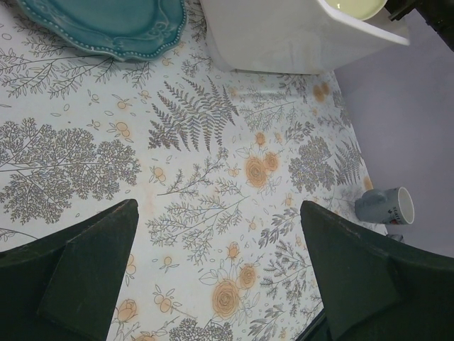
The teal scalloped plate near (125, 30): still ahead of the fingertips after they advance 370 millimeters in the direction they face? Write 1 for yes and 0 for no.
0
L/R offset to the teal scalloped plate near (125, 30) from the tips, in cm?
Roughly 10.6 centimeters to the left for the teal scalloped plate near (125, 30).
